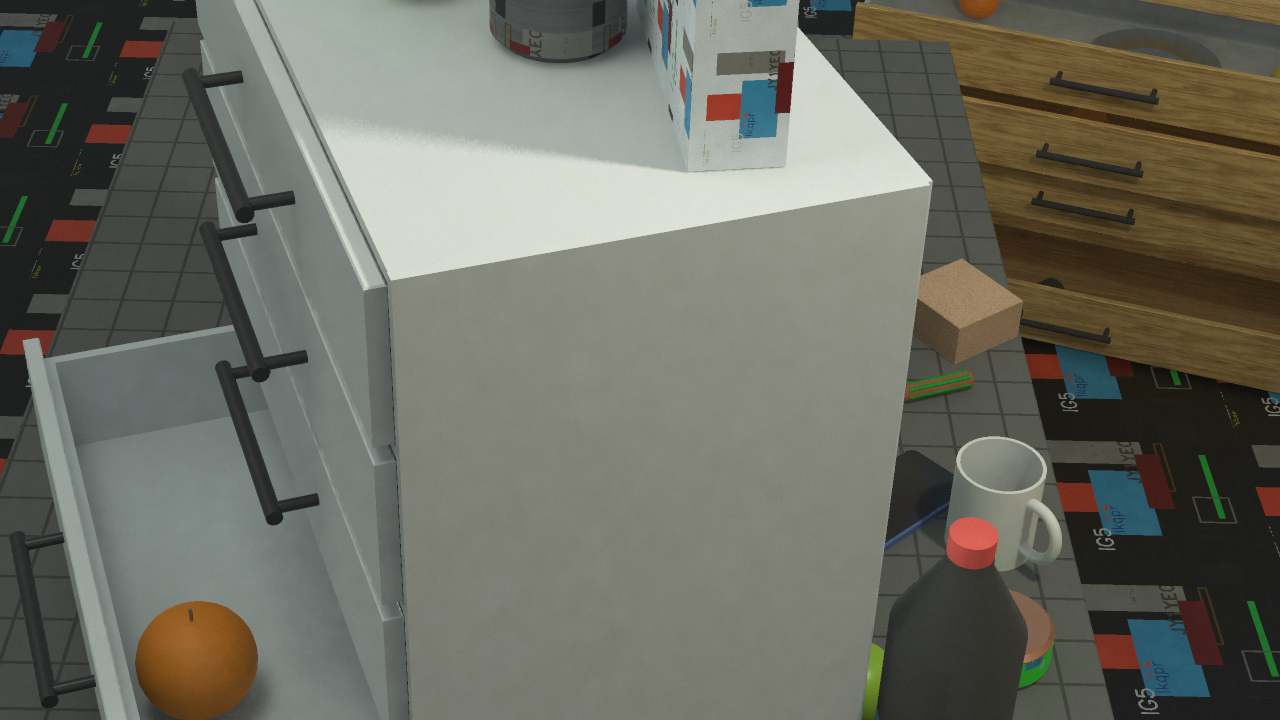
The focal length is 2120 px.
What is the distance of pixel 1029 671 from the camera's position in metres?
1.611

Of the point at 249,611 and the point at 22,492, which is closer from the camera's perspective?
the point at 249,611

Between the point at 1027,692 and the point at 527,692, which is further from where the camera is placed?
the point at 1027,692

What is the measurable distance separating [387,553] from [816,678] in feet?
1.035

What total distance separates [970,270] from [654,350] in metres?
0.938

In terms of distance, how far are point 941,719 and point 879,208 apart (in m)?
0.379

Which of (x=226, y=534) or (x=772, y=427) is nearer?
(x=772, y=427)

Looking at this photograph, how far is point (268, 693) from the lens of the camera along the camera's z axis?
1.427m

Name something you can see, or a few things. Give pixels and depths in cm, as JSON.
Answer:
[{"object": "box", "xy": [964, 312], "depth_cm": 194.8}, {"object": "screwdriver", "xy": [938, 385], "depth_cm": 190.5}]

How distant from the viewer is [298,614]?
1489 mm

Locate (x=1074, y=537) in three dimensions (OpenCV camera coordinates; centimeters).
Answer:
(64.1, 26.2, 312.4)

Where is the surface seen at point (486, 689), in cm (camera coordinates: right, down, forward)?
(-8.9, 19.1, 122.7)

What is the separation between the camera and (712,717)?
131.2 centimetres

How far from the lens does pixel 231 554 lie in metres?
1.537

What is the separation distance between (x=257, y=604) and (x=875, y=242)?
23.14 inches

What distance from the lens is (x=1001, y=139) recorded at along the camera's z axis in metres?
3.264

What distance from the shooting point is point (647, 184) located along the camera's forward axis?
43.86 inches

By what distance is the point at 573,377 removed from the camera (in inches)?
43.80
